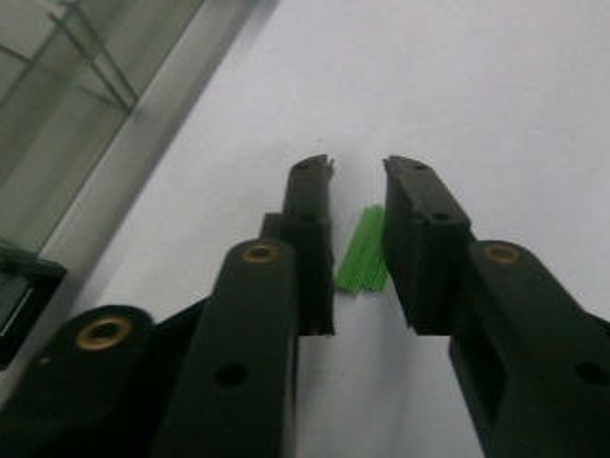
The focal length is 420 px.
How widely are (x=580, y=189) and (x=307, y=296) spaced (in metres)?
0.10

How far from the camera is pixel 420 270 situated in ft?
0.27

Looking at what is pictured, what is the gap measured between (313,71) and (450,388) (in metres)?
0.10

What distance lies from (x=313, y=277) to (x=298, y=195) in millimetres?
20

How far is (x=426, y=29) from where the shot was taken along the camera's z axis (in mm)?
132

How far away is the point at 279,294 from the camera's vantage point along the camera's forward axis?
68 mm

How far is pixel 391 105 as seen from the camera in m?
0.13

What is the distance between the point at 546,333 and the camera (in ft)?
0.19

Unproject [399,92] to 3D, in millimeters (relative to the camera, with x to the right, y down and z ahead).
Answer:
(30, -42, 127)

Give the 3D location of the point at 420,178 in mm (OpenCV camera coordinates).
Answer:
(27, -12, 96)

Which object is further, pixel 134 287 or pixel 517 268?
pixel 134 287

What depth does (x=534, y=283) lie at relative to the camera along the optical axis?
0.07 m

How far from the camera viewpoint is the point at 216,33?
0.13m

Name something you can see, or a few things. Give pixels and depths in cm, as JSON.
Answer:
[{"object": "white worktop", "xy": [548, 105], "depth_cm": 13.0}]

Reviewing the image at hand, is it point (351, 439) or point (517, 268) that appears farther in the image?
point (351, 439)

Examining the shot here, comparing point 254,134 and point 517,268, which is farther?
point 254,134

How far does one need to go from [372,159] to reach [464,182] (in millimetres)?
29

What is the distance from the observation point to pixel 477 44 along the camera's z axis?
0.13m
